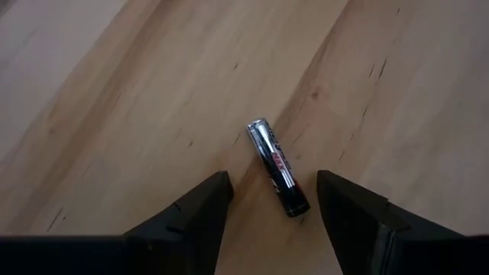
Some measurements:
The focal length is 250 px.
distance from fingertips to the dark battery near (278, 166): 1.0 cm
